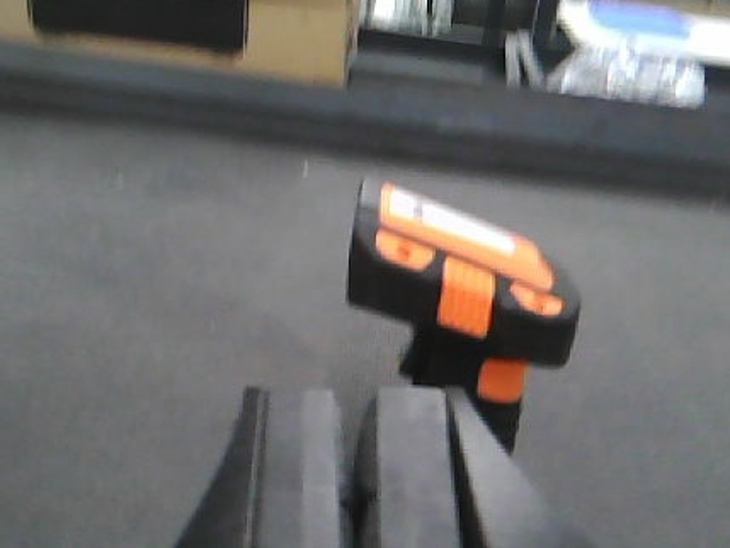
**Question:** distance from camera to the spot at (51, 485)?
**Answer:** 44.2 centimeters.

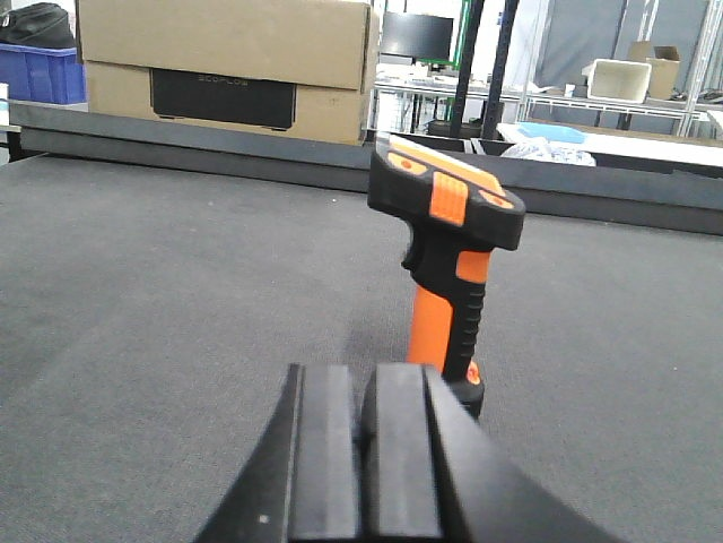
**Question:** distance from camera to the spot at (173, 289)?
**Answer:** 54.2 centimeters.

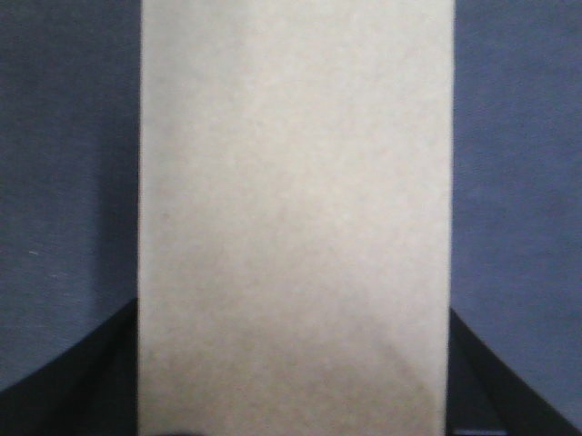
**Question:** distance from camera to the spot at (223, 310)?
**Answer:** 8.2 centimeters.

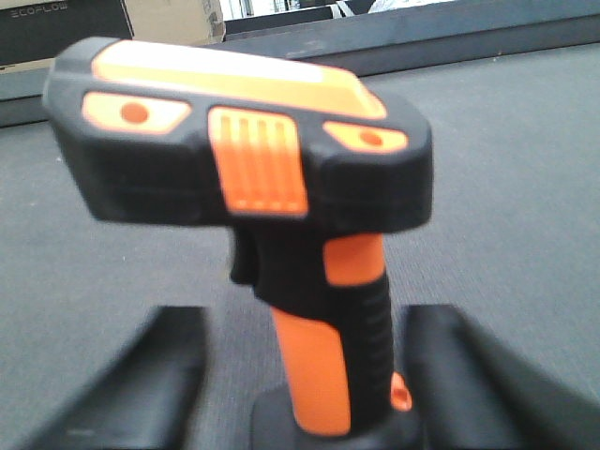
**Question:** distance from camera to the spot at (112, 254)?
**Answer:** 38.4 centimeters.

